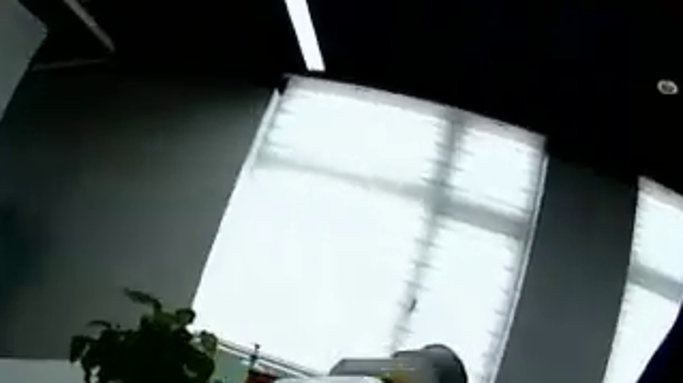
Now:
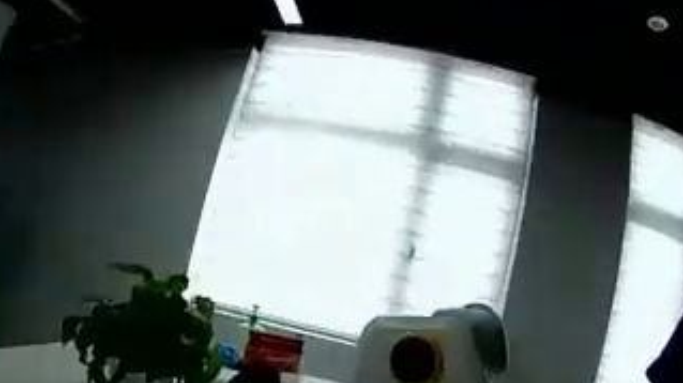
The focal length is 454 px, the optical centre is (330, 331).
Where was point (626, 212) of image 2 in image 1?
[627, 275]
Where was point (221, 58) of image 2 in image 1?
[242, 98]
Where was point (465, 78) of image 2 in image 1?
[478, 134]
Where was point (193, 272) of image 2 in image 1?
[197, 307]
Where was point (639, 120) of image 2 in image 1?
[645, 183]
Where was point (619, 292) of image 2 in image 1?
[616, 352]
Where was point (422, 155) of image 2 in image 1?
[431, 208]
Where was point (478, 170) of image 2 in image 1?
[484, 226]
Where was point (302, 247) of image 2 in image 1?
[308, 291]
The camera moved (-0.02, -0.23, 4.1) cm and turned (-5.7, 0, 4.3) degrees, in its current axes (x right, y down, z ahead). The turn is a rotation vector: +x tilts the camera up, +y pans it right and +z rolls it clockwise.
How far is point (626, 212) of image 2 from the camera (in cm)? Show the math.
Match in image 1: (627, 275)
Lens distortion: too large to triangulate
Depth by eye ≈ 225.4 cm
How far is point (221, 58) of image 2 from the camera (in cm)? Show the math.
Match in image 1: (242, 98)
Lens distortion: too large to triangulate
Depth by eye ≈ 248.2 cm
